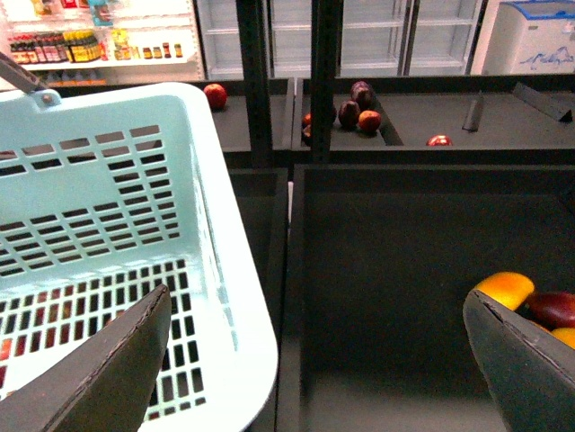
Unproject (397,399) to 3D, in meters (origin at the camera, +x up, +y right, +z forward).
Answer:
(-0.239, 0.147, 0.476)

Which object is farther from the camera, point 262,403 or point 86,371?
point 262,403

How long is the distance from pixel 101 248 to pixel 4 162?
0.124m

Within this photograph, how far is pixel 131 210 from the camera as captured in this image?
1.224 feet

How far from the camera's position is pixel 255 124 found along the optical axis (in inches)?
33.54

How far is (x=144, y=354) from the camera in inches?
3.27

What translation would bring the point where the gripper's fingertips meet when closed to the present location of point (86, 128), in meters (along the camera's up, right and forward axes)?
(0.101, -0.180, 0.203)

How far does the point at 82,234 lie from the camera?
384 mm

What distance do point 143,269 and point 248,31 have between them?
560mm

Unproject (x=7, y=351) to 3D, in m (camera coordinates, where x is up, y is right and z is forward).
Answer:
(-0.129, -0.275, 0.348)

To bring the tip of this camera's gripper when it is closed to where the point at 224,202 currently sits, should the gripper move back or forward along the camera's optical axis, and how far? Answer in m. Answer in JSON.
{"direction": "forward", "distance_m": 0.127}

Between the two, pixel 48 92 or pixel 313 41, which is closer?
pixel 48 92

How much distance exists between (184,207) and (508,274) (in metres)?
0.555

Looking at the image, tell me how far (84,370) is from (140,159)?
297 millimetres

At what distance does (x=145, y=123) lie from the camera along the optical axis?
1.043ft

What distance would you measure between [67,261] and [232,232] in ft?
0.912

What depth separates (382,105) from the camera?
1327mm

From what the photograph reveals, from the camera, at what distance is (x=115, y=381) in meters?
0.072

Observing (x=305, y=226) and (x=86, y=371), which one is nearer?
(x=86, y=371)

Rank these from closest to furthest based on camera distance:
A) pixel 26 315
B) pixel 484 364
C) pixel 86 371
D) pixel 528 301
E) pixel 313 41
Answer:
1. pixel 86 371
2. pixel 484 364
3. pixel 26 315
4. pixel 528 301
5. pixel 313 41

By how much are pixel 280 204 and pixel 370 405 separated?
0.453m

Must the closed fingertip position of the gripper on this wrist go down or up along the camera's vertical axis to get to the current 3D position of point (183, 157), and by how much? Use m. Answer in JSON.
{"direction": "up", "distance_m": 0.082}

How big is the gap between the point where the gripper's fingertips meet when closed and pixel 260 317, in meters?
0.083

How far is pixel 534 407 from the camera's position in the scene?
0.248 feet

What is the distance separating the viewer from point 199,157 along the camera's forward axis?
0.841ft

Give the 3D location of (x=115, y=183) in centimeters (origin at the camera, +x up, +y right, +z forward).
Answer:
(3.6, -16.5, 34.0)

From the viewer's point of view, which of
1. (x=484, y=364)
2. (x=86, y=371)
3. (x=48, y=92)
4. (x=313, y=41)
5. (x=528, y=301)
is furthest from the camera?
(x=313, y=41)
